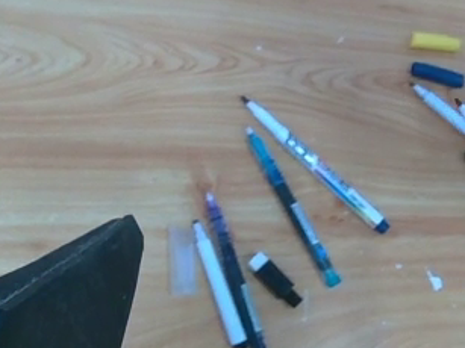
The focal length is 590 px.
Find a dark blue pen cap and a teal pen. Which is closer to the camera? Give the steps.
Dark blue pen cap: pixel (427, 71), depth ≈ 45.0 cm
Teal pen: pixel (299, 220), depth ≈ 38.8 cm
Comparison: 38.8 < 45.0
Closer to the camera: teal pen
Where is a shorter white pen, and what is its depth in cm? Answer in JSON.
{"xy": [205, 248], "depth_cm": 36.8}
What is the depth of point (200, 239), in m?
0.37
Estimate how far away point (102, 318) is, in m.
0.12
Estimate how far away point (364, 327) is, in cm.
38.5
